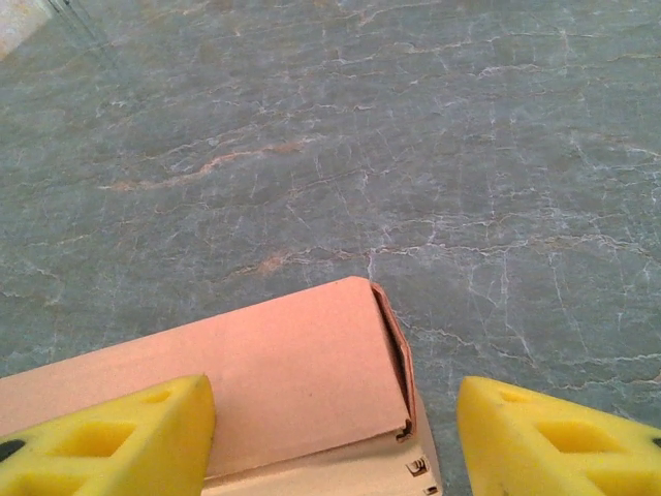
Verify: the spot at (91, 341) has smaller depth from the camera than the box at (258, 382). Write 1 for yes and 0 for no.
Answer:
0
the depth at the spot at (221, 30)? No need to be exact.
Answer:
43 centimetres
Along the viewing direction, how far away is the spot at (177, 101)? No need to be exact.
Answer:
37 centimetres
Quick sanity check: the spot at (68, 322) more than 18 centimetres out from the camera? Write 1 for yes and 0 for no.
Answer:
1
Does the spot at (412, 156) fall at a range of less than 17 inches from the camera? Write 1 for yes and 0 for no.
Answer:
1
